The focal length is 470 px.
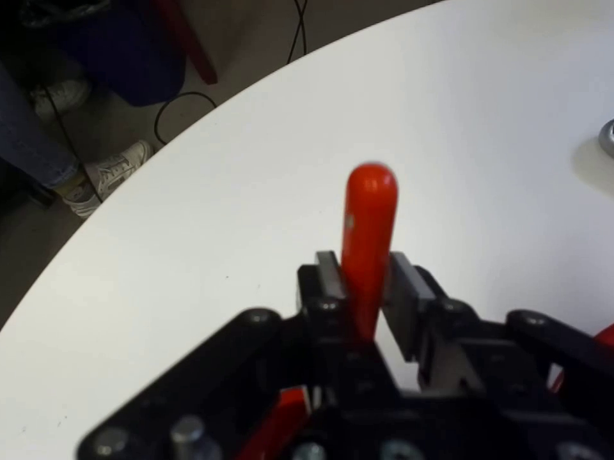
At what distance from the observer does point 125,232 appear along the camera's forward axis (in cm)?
34.2

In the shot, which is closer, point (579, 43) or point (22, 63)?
point (579, 43)

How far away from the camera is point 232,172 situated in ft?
1.106

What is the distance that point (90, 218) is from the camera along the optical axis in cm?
35.1

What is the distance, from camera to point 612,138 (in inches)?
10.68

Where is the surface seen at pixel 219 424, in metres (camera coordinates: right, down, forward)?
(-0.018, 0.041, 0.096)

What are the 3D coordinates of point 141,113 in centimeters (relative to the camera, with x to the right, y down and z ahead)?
(-49.9, -35.2, 137.6)

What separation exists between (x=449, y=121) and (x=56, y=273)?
0.302 m

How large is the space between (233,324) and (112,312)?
0.242 meters

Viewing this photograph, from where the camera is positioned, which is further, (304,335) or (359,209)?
(359,209)

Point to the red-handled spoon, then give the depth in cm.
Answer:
(368, 236), 14.5 cm

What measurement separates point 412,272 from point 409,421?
77 mm

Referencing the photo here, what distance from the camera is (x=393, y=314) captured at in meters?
0.162

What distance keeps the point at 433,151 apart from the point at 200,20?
4.402 ft

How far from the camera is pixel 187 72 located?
137.4 cm

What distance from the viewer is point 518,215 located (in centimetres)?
28.3

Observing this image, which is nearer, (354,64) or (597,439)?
(597,439)

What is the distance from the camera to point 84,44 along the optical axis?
1086 mm
